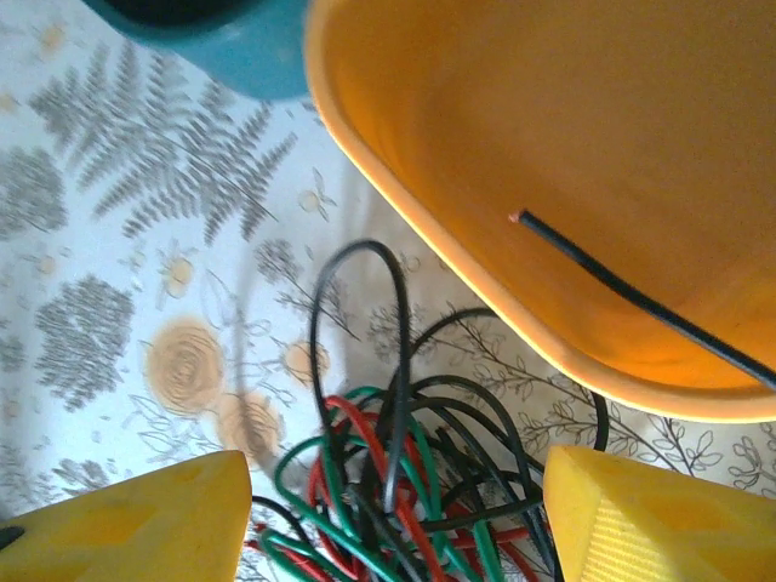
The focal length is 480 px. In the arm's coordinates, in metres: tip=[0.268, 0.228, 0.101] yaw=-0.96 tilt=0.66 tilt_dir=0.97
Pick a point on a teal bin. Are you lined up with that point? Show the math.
Teal bin: at (244, 43)
Going straight down, the gripper lands at: (451, 428)
Offset right in the picture ≈ -0.059 m
Offset up in the picture ≈ 0.132 m
Picture right, in the arm's axes = (cos(yaw), sin(yaw)) = (cos(-0.96), sin(-0.96)) = (0.574, -0.819)
Picture up, in the arm's axes = (-sin(yaw), cos(yaw)) = (0.819, 0.574)
Move = offset right * picture right + offset up * picture up = -0.059 * (0.574, -0.819) + 0.132 * (0.819, 0.574) = (0.074, 0.124) m
New position = tip + move = (0.268, 0.228) + (0.074, 0.124) = (0.342, 0.352) m
Length of the move = sqrt(0.074^2 + 0.124^2) = 0.144 m
Lined up (within 0.02 m)? 0.144 >= 0.02, so no
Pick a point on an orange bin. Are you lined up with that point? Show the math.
Orange bin: at (618, 120)
Going straight down, the gripper lands at: (451, 428)
Offset right in the picture ≈ 0.063 m
Offset up in the picture ≈ 0.105 m
Picture right, in the arm's axes = (cos(yaw), sin(yaw)) = (cos(-0.96), sin(-0.96)) = (0.574, -0.819)
Picture up, in the arm's axes = (-sin(yaw), cos(yaw)) = (0.819, 0.574)
Move = offset right * picture right + offset up * picture up = 0.063 * (0.574, -0.819) + 0.105 * (0.819, 0.574) = (0.122, 0.009) m
New position = tip + move = (0.268, 0.228) + (0.122, 0.009) = (0.390, 0.237) m
Length of the move = sqrt(0.122^2 + 0.009^2) = 0.122 m
Lined up (within 0.02 m)? 0.122 >= 0.02, so no
